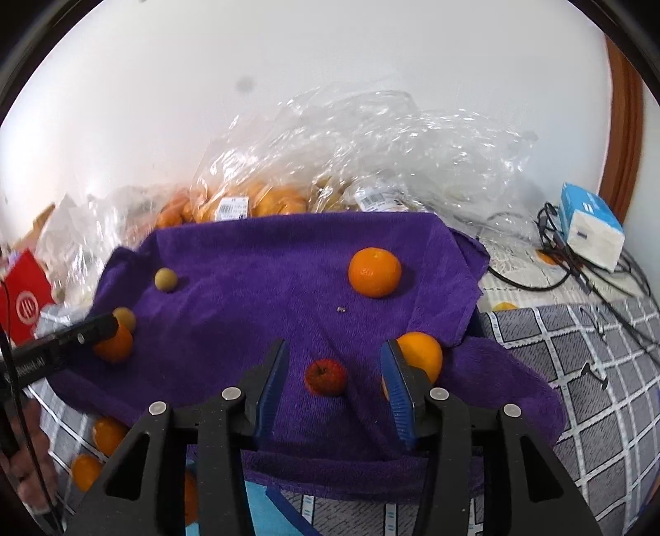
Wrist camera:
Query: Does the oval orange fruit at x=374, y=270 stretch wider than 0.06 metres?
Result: nope
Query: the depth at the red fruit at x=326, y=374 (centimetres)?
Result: 12.8 centimetres
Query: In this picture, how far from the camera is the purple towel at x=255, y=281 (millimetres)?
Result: 217 millimetres
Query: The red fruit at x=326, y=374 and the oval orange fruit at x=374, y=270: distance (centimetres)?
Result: 8.2 centimetres
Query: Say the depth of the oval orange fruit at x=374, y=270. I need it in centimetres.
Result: 17.8 centimetres
